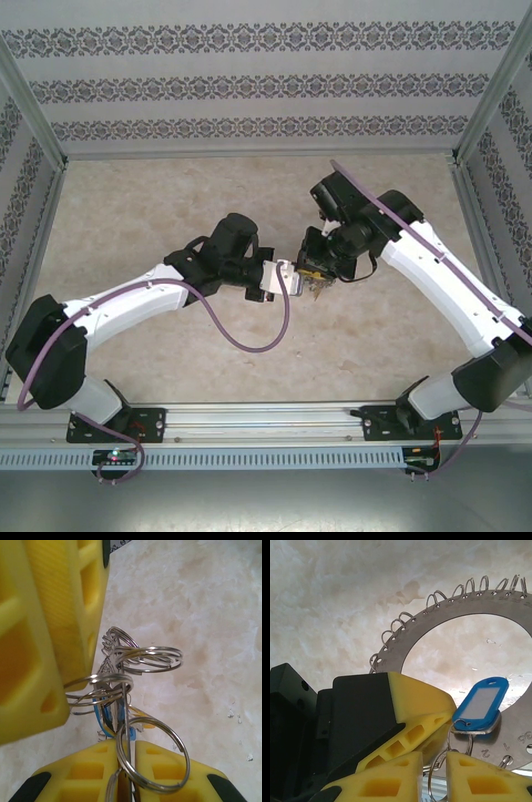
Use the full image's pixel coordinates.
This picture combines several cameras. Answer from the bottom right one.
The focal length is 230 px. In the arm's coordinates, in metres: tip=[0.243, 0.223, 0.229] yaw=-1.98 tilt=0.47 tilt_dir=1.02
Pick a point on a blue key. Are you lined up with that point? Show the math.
Blue key: at (482, 703)
Spot straight below the gripper: (514, 645)
Gap right in the picture ≈ 0.009 m (as if seen from straight overhead; perspective puts the point's pixel left of the landing spot)
Gap up in the picture ≈ 0.012 m (as if seen from straight overhead; perspective puts the point's pixel below the landing spot)
Picture right, in the arm's axes = (cos(yaw), sin(yaw)) = (cos(-1.98), sin(-1.98)) = (-0.398, -0.917)
Picture up, in the arm's axes = (-sin(yaw), cos(yaw)) = (0.917, -0.398)
Move = gap right × picture right + gap up × picture up = 0.009 × (-0.398, -0.917) + 0.012 × (0.917, -0.398) = (0.007, -0.013) m
Target = tip + move = (0.243, 0.223) + (0.007, -0.013) = (0.250, 0.210) m
Distance to move = √(0.007² + (-0.013)²) = 0.015 m
Lined up (within 0.02 m)? 0.015 < 0.02, so yes
